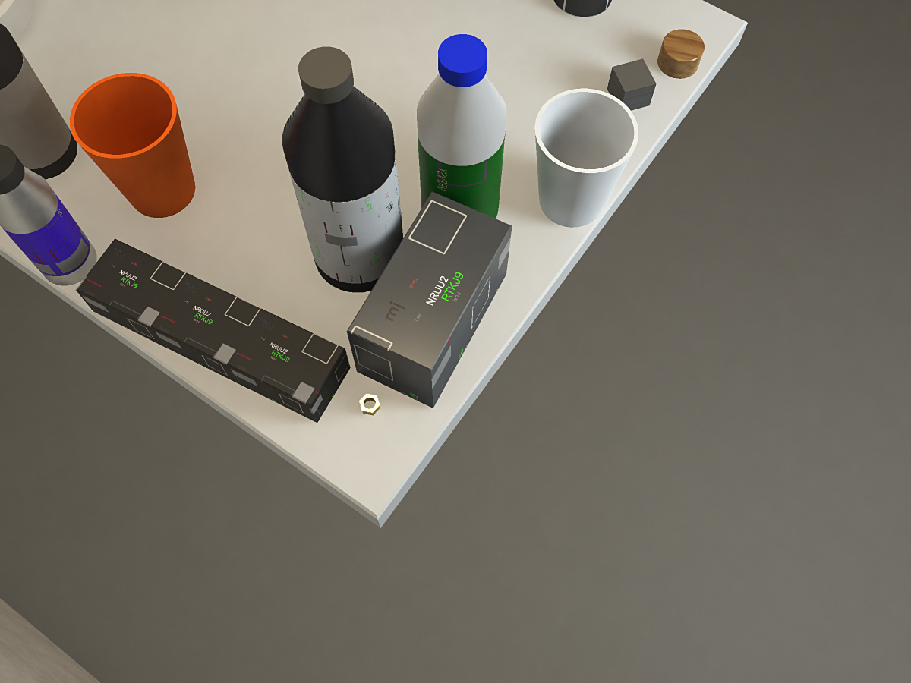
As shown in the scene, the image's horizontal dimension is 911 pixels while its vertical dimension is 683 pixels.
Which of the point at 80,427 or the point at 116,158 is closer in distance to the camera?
the point at 116,158

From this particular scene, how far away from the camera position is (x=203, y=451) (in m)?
1.411

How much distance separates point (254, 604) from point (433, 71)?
34.13 inches

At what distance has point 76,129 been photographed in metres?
0.630

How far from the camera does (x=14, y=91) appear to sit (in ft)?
2.099

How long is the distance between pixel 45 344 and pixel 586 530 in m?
0.923

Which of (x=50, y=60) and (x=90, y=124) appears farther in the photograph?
(x=50, y=60)

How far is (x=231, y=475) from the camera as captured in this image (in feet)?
4.579

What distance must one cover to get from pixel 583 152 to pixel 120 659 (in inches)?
40.00

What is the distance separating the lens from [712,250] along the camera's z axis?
5.127 ft

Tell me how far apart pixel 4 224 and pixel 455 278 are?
1.001 feet

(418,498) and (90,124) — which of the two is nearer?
(90,124)

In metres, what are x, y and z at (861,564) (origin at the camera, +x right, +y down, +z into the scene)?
(0.604, 0.332, 1.345)

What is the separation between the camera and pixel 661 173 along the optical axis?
1628 mm

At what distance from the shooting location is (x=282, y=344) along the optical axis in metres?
0.625

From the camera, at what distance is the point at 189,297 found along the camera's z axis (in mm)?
640

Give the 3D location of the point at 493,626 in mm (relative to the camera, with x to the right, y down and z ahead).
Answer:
(55, 412, 1306)

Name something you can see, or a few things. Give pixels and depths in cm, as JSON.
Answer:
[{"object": "block", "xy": [632, 84], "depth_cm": 73.0}, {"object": "cup", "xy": [131, 127], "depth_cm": 68.7}]
